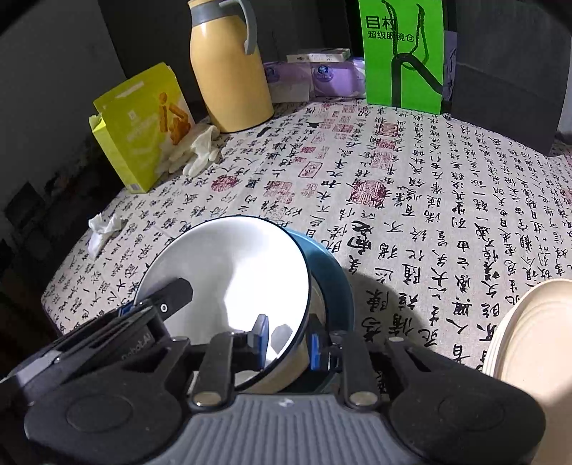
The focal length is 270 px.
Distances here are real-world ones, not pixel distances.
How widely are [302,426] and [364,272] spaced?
22.3cm

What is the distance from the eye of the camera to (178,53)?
2.064 meters

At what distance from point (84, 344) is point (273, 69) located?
2.223 feet

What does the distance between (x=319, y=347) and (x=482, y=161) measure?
0.448 meters

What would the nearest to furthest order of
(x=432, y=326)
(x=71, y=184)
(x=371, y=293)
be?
(x=432, y=326) < (x=371, y=293) < (x=71, y=184)

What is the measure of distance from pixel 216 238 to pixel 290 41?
9.362 feet

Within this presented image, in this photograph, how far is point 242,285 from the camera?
176mm

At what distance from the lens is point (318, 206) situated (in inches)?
12.88

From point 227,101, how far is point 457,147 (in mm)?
447

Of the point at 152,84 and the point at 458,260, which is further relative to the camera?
the point at 152,84

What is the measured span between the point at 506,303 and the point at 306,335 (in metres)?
0.231

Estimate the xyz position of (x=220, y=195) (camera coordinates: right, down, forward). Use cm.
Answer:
(-9.8, -9.3, 37.7)

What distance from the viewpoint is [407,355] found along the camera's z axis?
0.247ft

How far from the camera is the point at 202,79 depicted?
1.414ft

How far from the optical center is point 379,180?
0.336 meters

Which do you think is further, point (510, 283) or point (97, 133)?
point (97, 133)

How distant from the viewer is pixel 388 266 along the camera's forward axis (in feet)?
0.843

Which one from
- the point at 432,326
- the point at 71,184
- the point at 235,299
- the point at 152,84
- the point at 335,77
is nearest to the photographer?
the point at 235,299

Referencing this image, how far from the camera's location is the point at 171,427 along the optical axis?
0.044 meters

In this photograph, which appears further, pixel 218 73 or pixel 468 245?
pixel 218 73

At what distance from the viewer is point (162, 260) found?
0.532 ft

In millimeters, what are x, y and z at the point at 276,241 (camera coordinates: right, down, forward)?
(-6, -9, 151)

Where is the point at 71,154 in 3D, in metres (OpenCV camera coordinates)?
(-1.757, -0.852, 1.515)
